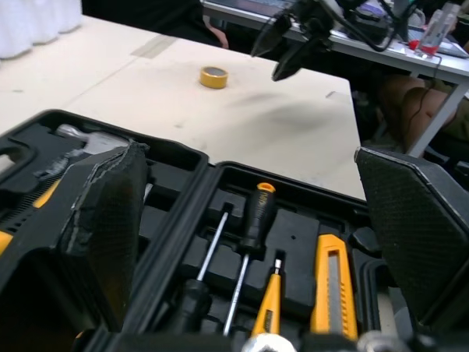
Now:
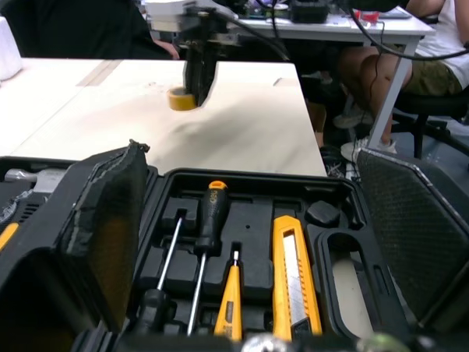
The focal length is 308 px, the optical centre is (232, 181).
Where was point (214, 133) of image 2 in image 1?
[263, 133]
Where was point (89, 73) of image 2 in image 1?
[144, 44]
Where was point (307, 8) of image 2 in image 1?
[367, 26]
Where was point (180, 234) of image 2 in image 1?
[224, 229]
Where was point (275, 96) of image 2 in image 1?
[325, 107]
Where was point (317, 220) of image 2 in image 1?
[362, 246]
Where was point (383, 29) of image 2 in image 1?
[439, 64]
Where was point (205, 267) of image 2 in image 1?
[247, 269]
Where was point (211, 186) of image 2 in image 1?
[260, 187]
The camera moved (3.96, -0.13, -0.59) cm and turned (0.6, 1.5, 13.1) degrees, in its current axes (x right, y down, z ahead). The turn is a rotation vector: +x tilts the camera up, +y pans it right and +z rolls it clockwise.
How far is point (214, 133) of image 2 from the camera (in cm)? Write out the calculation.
Match in image 1: (263, 133)
Lens distortion: small
Without the rotation = (263, 133) rotated by (-0.6, -1.5, -13.1) degrees = (244, 132)
Parallax in x = 244 - 214 = 30 px
Pixels from centre = 244 - 232 = 12 px
Depth = (focal length * move right - pixels from centre * move ahead) / parallax = (308 * 3.96 - 12 * (-0.59)) / 30 = (1219.68 - (-7.08)) / 30 = 1226.76 / 30 = 40.9 cm
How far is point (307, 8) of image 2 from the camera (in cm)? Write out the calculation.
Match in image 1: (367, 26)
Lens distortion: small
Without the rotation = (367, 26) rotated by (-0.6, -1.5, -13.1) degrees = (319, 6)
Parallax in x = 319 - 307 = 12 px
Pixels from centre = 319 - 232 = 87 px
Depth = (focal length * move right - pixels from centre * move ahead) / parallax = (308 * 3.96 - 87 * (-0.59)) / 12 = (1219.68 - (-51.33)) / 12 = 1271.01 / 12 = 105.9 cm
